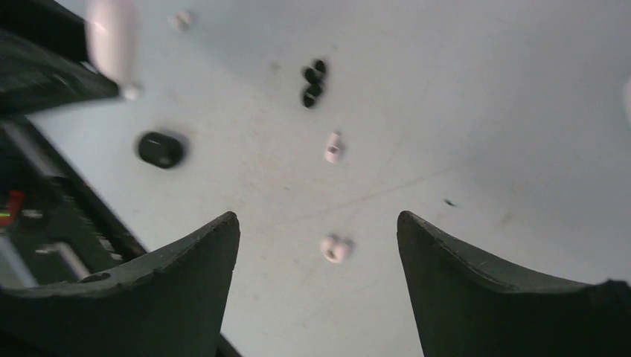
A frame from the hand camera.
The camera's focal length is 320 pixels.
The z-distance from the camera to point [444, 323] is 9.3 cm.
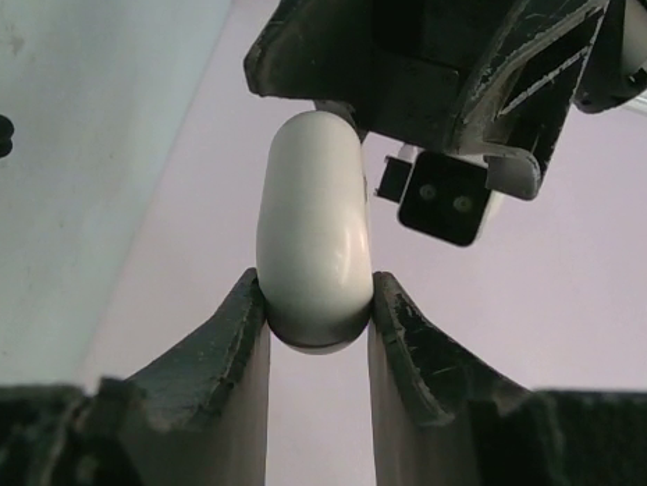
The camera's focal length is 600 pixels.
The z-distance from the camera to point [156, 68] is 60.7 cm.
